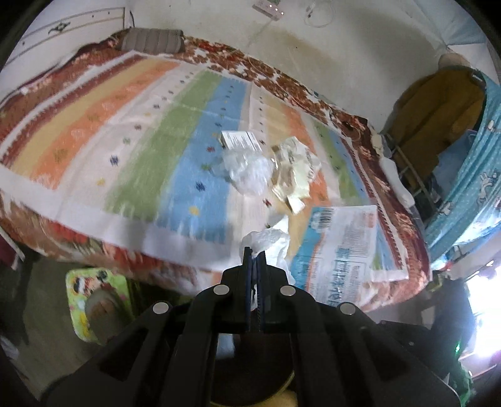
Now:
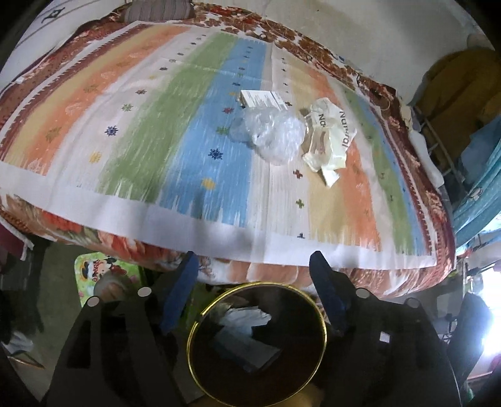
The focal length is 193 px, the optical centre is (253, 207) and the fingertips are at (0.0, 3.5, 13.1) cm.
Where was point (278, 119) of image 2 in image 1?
[250, 159]
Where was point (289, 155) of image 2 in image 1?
[260, 188]
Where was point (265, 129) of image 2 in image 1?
[240, 167]
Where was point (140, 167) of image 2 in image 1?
[139, 194]
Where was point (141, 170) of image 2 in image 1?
[140, 196]
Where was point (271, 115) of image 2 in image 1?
[245, 156]
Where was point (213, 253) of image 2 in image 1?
[199, 265]
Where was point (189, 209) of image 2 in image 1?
[180, 229]
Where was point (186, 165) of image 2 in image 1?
[177, 195]
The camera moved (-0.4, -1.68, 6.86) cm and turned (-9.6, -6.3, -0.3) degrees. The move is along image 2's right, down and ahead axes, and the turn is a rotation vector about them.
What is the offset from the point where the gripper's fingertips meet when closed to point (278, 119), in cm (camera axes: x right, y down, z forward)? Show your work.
Same point in image 1: (250, 159)
Lens distortion: small
With the camera's turn undone = (250, 159) rotated by (9.6, 6.3, 0.3) degrees = (272, 123)
Disparity in x = 272 - 278 = -6 px, too small to triangulate
Depth ≈ 27.2 cm
Right of the camera ≈ 3.8 cm
Down from the camera ≈ -13.4 cm
Offset = (right, down, depth) - fingertips = (3.8, -13.4, 27.2) - (0.0, 3.5, 13.1) = (3.8, -16.9, 14.1) cm
Would closing now pinch that exact spot? no
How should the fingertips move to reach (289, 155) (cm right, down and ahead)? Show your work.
Same point in image 1: (260, 188)
Lens distortion: small
With the camera's turn undone = (260, 188) rotated by (9.6, 6.3, 0.3) degrees = (282, 154)
Disparity in x = 282 - 289 = -7 px, too small to triangulate
Depth ≈ 28.9 cm
Right of the camera ≈ 5.7 cm
Down from the camera ≈ -8.0 cm
Offset = (right, down, depth) - fingertips = (5.7, -8.0, 28.9) - (0.0, 3.5, 13.1) = (5.7, -11.5, 15.8) cm
Would closing now pinch that exact spot? no
